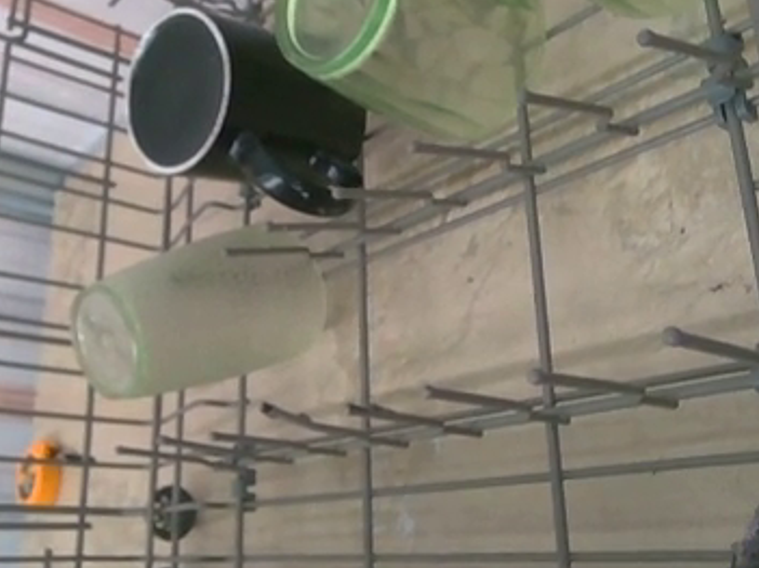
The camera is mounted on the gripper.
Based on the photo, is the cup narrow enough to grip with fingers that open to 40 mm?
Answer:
nope
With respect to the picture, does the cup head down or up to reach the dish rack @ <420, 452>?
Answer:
down
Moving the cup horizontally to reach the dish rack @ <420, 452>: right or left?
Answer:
right
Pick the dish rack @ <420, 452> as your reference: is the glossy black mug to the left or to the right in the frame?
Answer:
left
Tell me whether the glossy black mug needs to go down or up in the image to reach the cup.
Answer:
down
